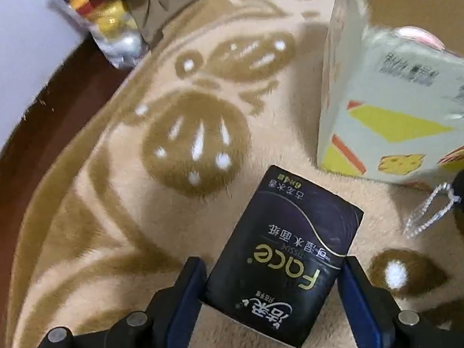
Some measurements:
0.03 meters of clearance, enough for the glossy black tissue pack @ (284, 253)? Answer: No.
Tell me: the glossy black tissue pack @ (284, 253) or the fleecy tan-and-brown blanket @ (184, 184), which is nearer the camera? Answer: Looks like the glossy black tissue pack.
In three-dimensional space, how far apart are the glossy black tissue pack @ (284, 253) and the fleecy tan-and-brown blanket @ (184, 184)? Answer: I'd say 11.7 centimeters.
